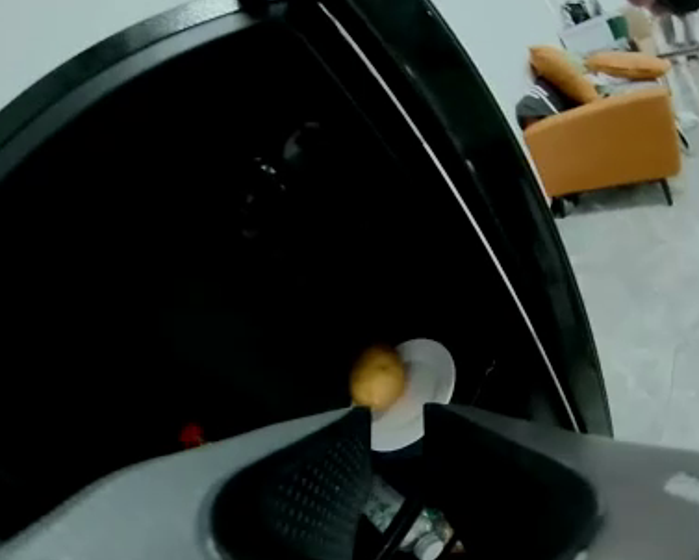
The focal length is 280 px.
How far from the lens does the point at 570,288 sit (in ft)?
0.654

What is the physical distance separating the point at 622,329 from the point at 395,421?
94.2 centimetres

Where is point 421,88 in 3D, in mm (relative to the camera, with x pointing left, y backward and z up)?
(-39, -137, 110)

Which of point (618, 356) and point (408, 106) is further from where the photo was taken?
point (618, 356)

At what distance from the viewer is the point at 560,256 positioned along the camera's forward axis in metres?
0.187

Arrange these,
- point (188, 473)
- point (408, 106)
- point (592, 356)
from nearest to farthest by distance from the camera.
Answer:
point (188, 473) < point (408, 106) < point (592, 356)

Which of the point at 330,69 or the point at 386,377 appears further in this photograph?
the point at 386,377

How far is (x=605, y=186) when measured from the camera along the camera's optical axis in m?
0.977

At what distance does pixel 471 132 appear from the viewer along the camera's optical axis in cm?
14.8

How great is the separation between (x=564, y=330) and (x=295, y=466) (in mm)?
263

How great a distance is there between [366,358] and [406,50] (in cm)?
28.9

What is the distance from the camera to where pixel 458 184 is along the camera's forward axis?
17.0 centimetres

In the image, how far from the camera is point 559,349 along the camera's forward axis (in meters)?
0.227

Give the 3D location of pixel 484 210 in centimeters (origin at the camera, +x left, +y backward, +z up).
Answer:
(-9.1, -17.2, 4.8)

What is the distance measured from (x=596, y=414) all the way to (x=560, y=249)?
29.2 centimetres

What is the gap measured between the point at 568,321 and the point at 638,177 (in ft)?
4.369

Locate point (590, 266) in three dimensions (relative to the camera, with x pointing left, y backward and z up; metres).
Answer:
(-1.016, -0.932, 0.056)

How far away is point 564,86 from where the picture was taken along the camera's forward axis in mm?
1114

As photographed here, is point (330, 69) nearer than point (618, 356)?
Yes

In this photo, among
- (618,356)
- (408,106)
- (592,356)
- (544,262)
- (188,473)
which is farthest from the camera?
(618,356)

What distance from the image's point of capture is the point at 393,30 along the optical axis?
123 mm

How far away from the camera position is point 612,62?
1.005 m
